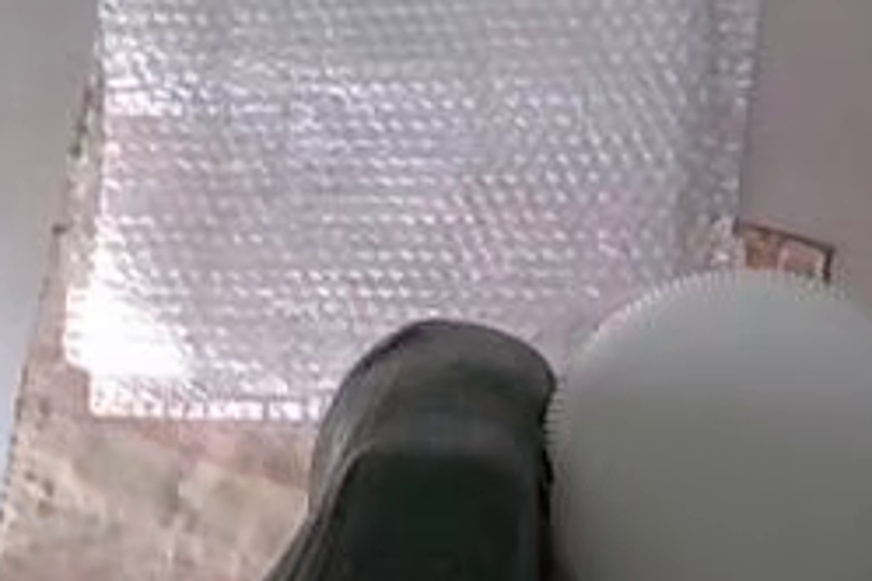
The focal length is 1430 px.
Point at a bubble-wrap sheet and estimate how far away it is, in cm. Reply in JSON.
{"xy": [428, 75], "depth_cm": 67.3}
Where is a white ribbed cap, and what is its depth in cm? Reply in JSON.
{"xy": [747, 442], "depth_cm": 8.6}
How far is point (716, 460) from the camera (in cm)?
8.6
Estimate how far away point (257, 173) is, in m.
0.691
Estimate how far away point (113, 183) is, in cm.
70.9
